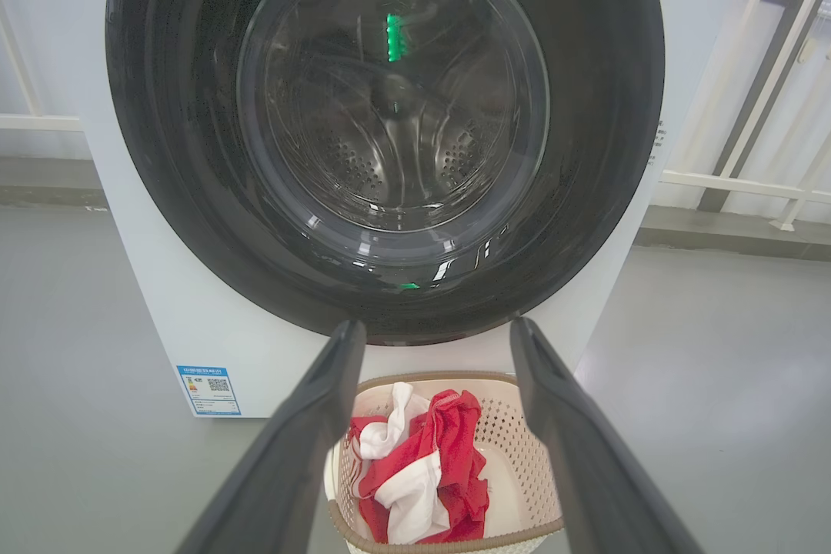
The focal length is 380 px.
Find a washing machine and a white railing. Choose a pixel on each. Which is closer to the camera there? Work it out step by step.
Washing machine: at (379, 160), depth ≈ 41.8 cm
White railing: at (800, 193), depth ≈ 133.5 cm
Compare the depths: 41.8 < 133.5
Closer: washing machine
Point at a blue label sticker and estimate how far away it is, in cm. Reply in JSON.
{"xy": [205, 379], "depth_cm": 52.1}
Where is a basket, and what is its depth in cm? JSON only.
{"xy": [523, 518], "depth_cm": 48.5}
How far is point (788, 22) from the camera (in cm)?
108.5
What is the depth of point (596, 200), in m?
0.371
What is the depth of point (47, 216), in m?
1.025
